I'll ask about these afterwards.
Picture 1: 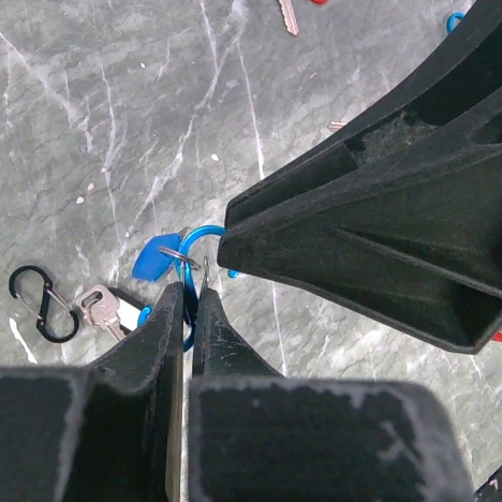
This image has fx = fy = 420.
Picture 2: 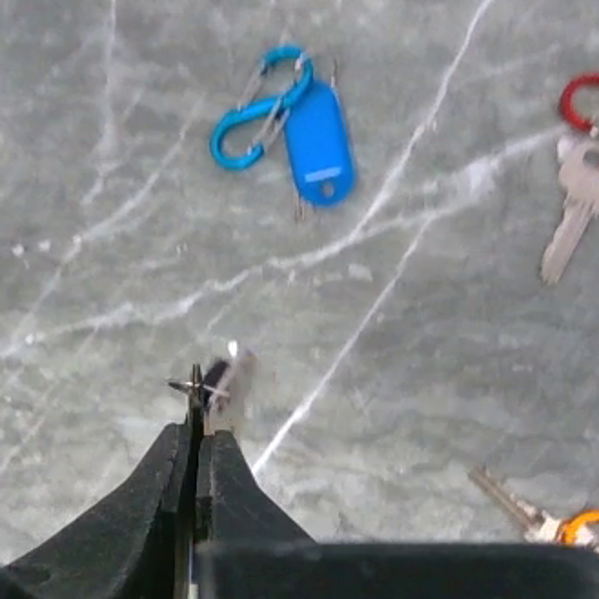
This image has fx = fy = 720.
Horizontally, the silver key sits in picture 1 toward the left.
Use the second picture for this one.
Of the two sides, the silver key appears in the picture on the right.
